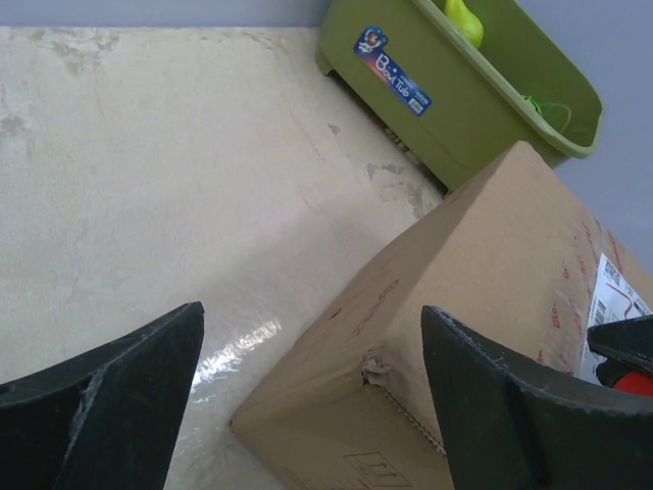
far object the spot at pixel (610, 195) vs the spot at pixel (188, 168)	the spot at pixel (610, 195)
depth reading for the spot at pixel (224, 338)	32 cm
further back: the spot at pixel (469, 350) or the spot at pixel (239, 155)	the spot at pixel (239, 155)
